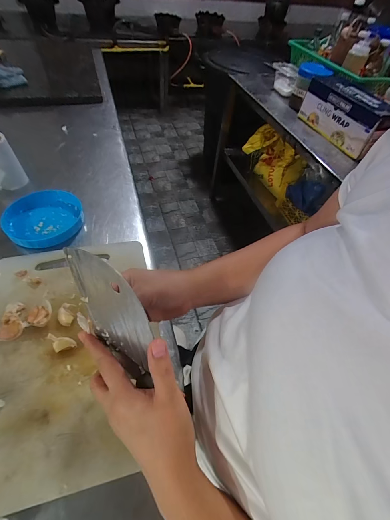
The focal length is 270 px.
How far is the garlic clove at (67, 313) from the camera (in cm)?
39.2
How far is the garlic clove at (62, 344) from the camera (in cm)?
36.3
